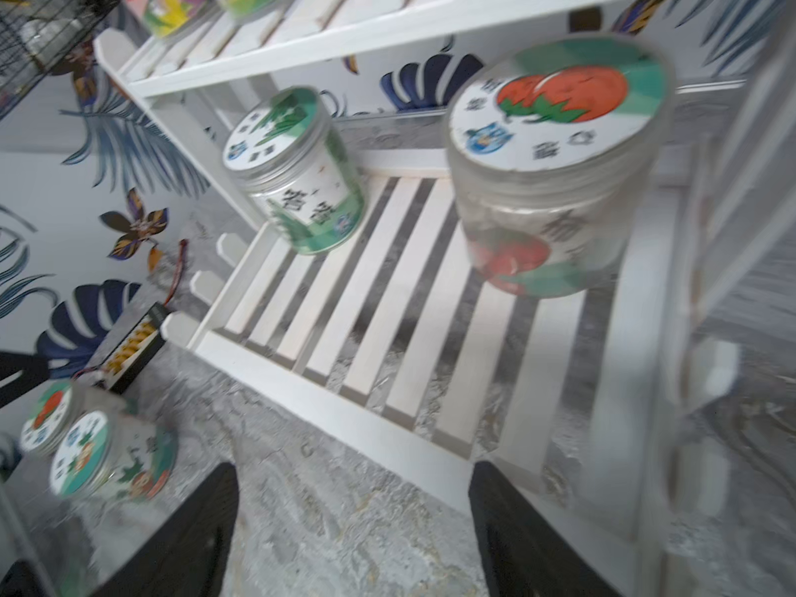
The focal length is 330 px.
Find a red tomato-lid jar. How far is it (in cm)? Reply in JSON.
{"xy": [559, 119], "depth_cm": 13.0}
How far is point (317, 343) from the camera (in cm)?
22.9
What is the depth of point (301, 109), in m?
0.219
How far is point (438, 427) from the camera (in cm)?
17.5
